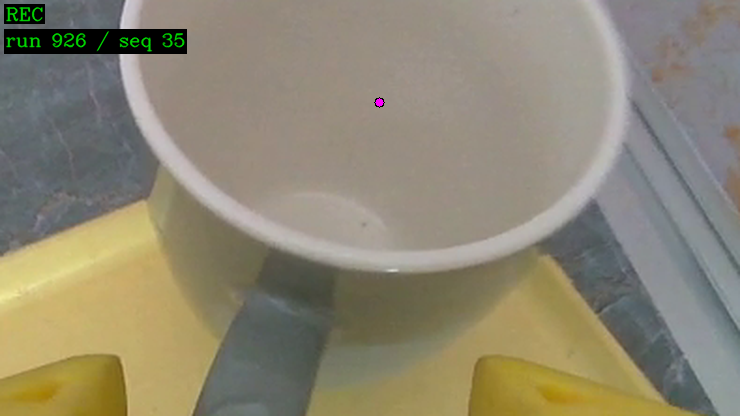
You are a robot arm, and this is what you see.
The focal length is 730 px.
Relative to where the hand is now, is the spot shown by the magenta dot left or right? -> right
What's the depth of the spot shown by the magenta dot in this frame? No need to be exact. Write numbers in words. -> one hundred sixty-nine millimetres
